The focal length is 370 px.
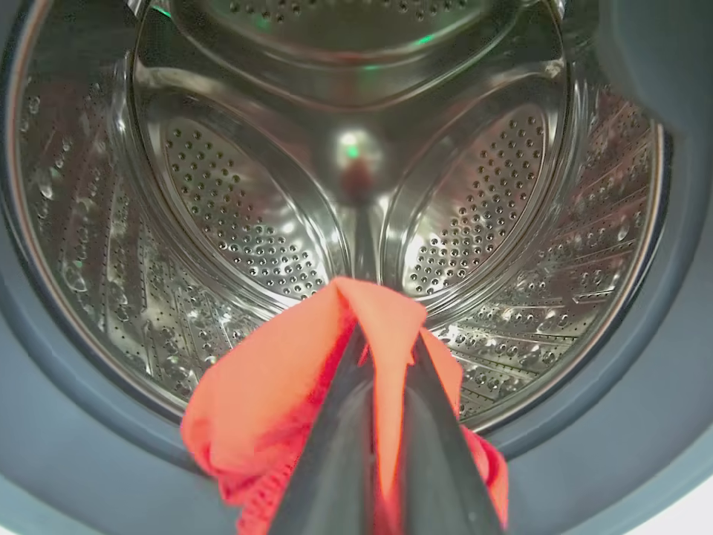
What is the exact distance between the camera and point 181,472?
0.22m

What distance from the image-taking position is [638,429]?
13.9 cm

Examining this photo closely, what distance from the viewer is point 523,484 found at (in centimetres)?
17.8

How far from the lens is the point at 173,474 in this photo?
0.22 metres

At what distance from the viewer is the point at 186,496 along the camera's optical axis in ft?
0.69

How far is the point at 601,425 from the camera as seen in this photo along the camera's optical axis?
157mm

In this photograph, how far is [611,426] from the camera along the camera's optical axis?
15.2cm

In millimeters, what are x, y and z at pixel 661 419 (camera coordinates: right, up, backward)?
(118, -59, -131)

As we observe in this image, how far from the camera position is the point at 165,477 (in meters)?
0.21

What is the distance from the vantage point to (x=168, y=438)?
0.768ft
